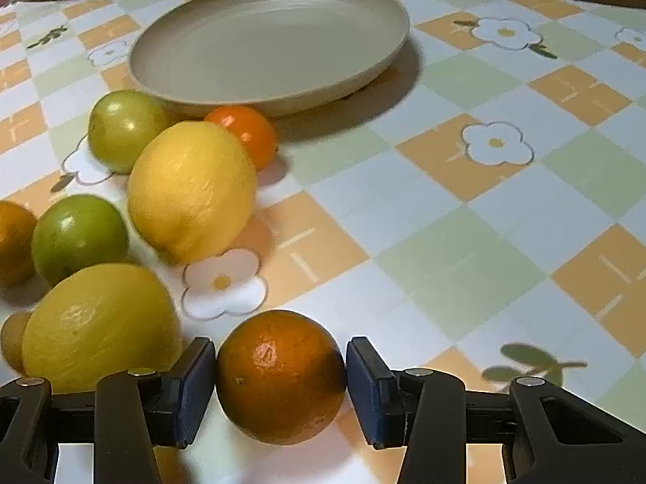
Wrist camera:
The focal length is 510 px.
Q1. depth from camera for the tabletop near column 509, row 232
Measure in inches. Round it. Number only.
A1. 9

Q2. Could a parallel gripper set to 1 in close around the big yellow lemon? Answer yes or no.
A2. no

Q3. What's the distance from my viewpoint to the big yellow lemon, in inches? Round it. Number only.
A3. 8

